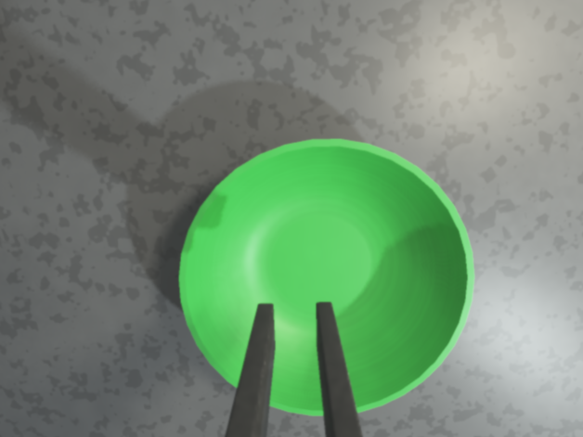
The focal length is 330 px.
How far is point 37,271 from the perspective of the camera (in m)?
0.203

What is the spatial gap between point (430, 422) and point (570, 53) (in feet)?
0.764

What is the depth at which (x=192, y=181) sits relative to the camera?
7.47 inches

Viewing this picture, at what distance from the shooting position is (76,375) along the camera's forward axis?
21.7cm

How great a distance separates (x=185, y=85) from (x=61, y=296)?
150 millimetres

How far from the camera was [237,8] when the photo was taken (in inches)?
6.74

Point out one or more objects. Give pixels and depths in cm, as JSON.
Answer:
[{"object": "bowl", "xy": [335, 251], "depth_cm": 19.2}]

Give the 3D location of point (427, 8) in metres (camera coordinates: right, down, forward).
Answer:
(0.070, -0.108, 0.169)

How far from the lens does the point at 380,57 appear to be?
0.174 meters

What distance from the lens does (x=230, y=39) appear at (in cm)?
17.4

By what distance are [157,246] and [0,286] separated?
0.103m

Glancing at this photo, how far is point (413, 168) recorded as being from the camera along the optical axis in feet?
0.481

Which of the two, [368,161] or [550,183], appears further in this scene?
[550,183]

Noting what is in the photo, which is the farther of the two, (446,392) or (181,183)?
(446,392)

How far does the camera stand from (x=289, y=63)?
6.93 inches

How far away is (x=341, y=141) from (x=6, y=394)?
271 mm

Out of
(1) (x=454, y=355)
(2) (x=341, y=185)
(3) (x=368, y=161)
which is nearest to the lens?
(3) (x=368, y=161)

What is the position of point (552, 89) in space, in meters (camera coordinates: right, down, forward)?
(0.140, -0.069, 0.175)
